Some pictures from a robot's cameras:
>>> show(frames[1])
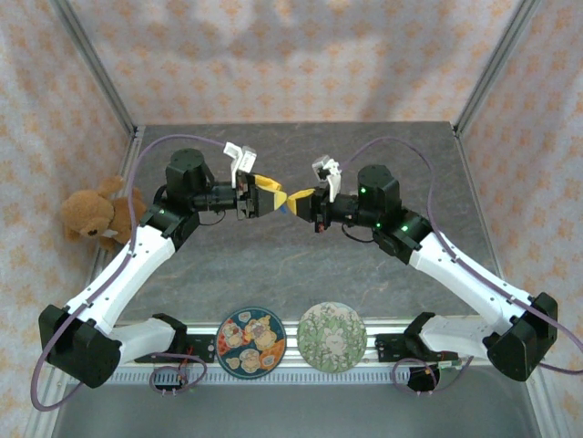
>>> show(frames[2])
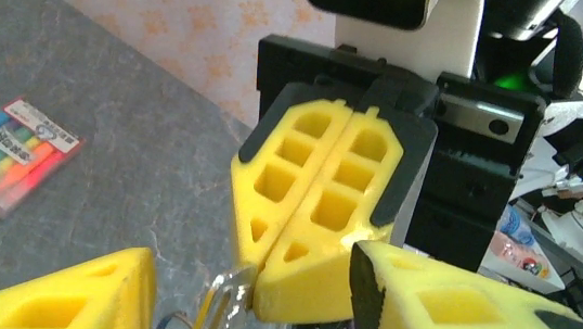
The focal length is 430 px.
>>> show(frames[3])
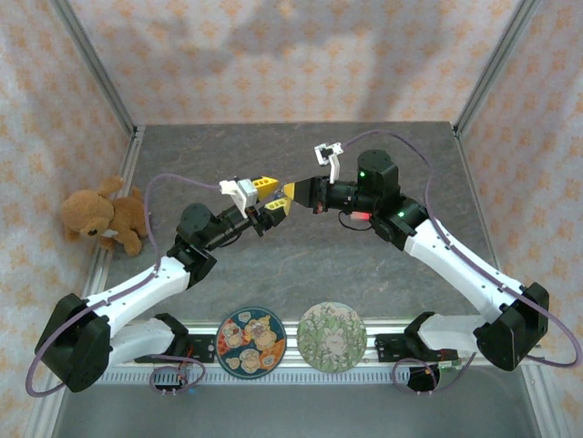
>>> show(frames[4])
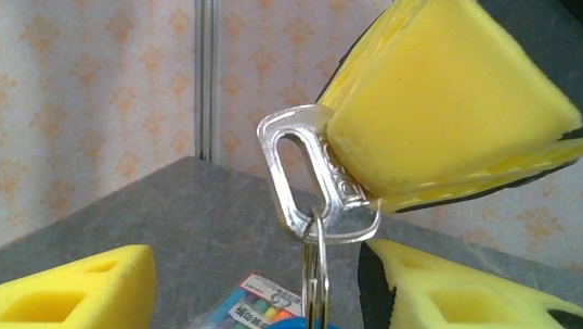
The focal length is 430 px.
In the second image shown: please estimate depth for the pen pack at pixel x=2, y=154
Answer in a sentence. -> The distance from the camera to the pen pack at pixel x=2, y=154 comes out to 438 mm.
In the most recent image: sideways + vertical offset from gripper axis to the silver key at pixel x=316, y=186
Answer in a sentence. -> To point right at the silver key at pixel x=316, y=186, I need to shift 10 mm right and 27 mm up.
